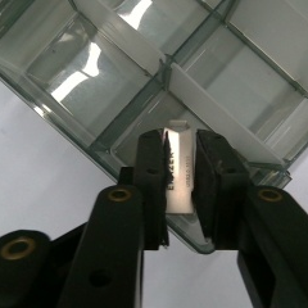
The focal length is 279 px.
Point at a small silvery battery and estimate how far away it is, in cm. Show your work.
Position in the image: (181, 173)
Endpoints: (179, 132), (179, 213)
Apparent size = 213 - 132 = 81 px
True size: about 2.8 cm
Depth = focal length * true size / apparent size = 279 * 2.8 / 81 = 9.6 cm
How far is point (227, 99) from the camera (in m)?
0.151
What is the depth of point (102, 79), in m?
0.150
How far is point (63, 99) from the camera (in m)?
0.150
